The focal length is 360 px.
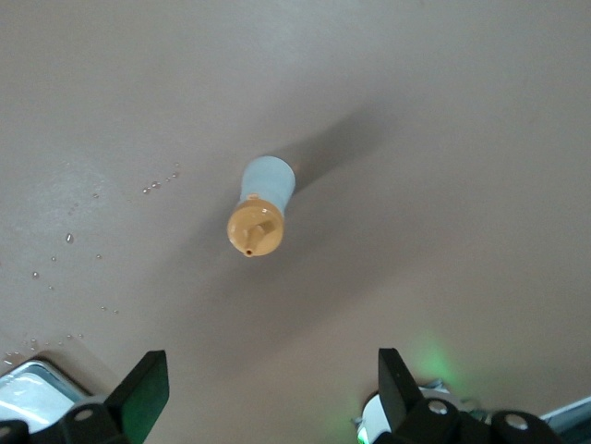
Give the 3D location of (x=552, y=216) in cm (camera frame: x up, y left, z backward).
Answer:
(0.9, -36.3, -50.4)

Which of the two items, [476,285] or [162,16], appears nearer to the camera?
[162,16]

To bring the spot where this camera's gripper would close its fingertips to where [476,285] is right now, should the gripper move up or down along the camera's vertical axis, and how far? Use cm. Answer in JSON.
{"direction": "down", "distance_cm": 3.6}

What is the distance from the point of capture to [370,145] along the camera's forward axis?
465 mm

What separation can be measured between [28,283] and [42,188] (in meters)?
0.173

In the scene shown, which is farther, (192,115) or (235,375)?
(235,375)

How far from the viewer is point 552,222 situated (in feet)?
1.665

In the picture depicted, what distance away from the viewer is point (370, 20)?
0.405 m

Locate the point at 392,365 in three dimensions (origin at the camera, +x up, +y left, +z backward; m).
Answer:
(-0.052, -0.035, -0.130)

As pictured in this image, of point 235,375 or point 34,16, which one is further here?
point 235,375

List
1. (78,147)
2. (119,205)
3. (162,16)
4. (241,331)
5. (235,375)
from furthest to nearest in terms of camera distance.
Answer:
(235,375), (241,331), (119,205), (78,147), (162,16)

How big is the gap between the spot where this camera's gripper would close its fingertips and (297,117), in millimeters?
347

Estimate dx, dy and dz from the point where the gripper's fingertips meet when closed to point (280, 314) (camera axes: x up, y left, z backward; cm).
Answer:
(-8.8, 1.7, -41.6)

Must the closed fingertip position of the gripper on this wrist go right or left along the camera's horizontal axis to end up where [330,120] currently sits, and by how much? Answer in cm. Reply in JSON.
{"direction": "right", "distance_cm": 5.2}

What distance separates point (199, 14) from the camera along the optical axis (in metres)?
0.404

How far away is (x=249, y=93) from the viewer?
440 mm

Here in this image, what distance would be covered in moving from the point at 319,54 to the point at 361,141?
119 mm

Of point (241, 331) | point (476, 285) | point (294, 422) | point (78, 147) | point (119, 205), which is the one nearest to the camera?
point (78, 147)

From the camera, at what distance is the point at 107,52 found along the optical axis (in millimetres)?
421

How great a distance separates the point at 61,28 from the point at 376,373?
2.228ft

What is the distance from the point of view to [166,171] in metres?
0.482

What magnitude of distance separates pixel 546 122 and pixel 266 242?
1.284ft

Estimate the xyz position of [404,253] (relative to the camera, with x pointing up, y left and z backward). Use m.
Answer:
(-0.045, -0.158, -0.531)

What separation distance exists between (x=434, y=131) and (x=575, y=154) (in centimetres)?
19.4

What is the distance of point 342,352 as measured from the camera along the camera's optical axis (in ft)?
2.005

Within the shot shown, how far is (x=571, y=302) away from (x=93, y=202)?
29.27 inches

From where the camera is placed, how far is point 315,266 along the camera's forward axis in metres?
0.541
